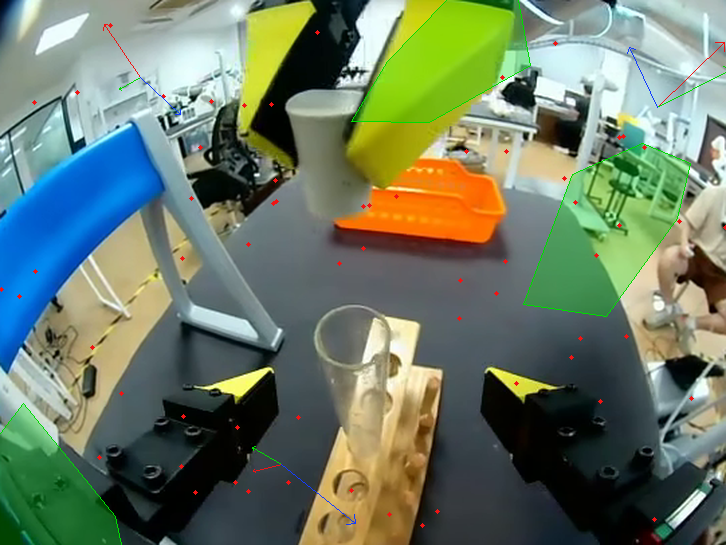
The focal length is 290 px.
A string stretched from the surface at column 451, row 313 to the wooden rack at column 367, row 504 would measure 25.3 centimetres.
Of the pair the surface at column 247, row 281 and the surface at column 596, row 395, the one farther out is the surface at column 247, row 281.
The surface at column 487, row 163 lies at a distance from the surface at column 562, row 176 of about 123.3 centimetres.
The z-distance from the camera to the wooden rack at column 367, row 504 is 12.5 centimetres.
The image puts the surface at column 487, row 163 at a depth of 239.8 centimetres.
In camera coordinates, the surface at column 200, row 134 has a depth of 417.8 centimetres.
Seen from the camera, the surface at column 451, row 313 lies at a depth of 33.8 centimetres.
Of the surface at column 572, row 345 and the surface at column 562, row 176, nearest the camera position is the surface at column 572, row 345.
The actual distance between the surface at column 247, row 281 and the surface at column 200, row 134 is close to 535.9 centimetres.
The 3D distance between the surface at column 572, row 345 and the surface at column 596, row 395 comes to 7.6 centimetres.
